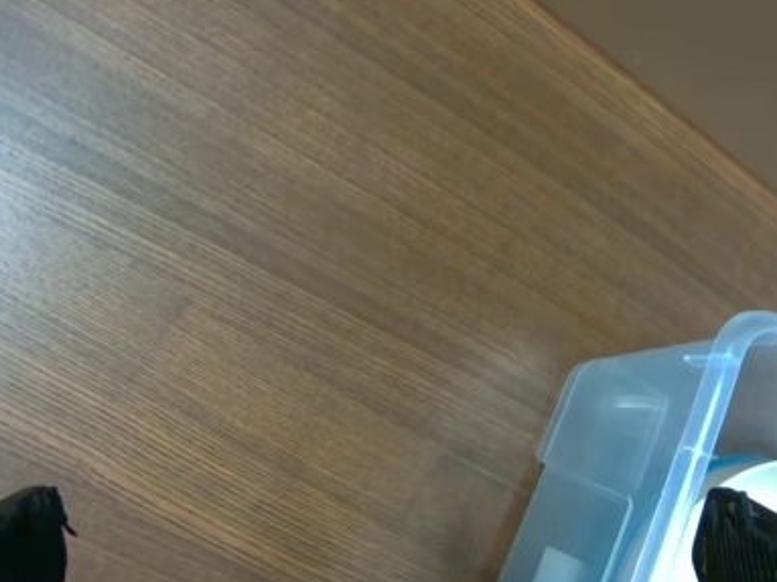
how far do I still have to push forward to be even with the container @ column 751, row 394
8.2 inches

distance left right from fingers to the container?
7.4 inches right

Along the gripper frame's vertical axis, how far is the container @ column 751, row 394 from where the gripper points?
4.9 inches down

